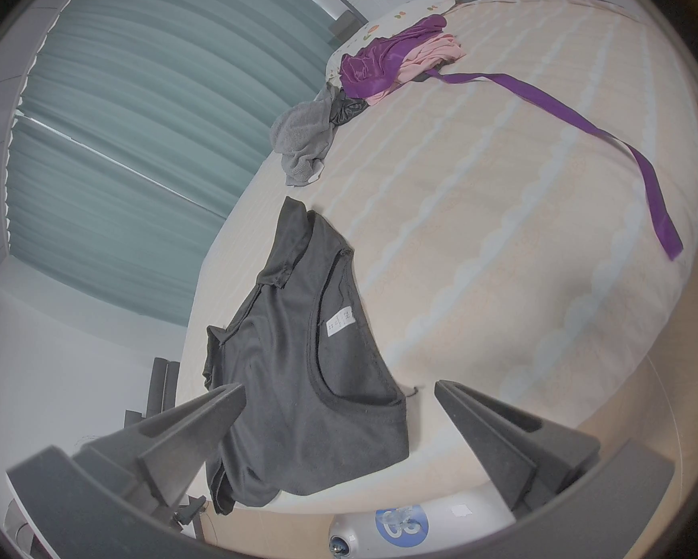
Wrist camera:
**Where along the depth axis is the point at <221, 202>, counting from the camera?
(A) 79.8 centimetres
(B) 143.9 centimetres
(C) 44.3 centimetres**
(B)

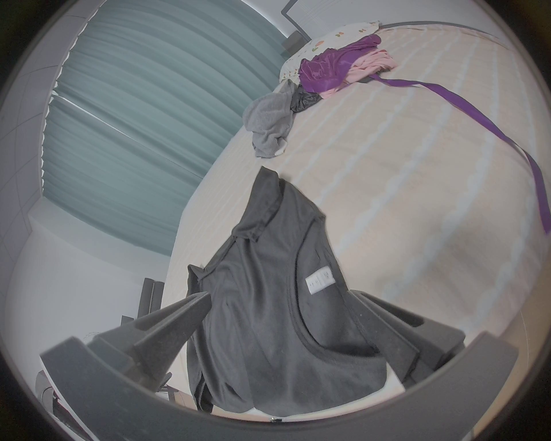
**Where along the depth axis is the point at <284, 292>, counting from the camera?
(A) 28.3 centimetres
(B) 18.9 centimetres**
(B)

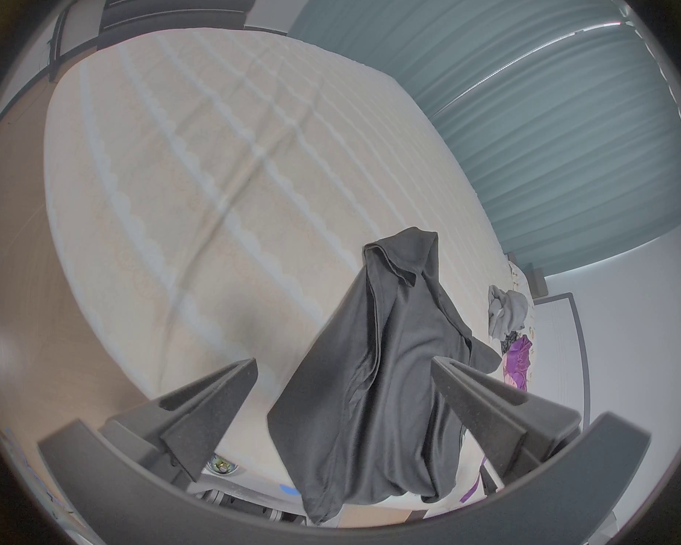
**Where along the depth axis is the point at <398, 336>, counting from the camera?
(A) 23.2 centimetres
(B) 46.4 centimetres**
(A)

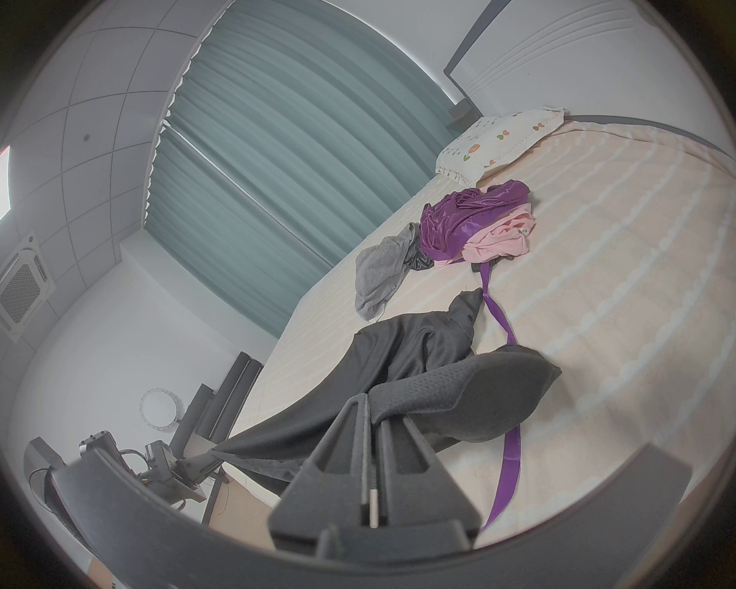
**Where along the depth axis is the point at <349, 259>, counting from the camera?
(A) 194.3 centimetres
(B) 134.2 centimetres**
(B)

